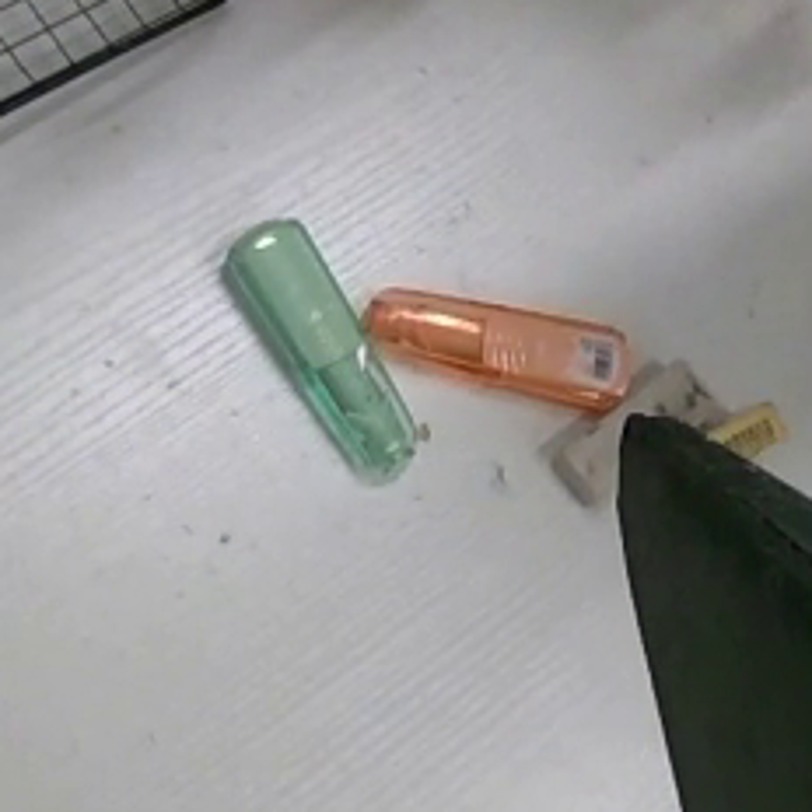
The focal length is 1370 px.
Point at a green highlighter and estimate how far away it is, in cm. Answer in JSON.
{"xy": [295, 309], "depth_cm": 41.7}
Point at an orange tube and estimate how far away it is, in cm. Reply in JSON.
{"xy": [537, 355], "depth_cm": 42.7}
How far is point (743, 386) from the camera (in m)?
0.45
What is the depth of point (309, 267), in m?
0.42
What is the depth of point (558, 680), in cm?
40.6
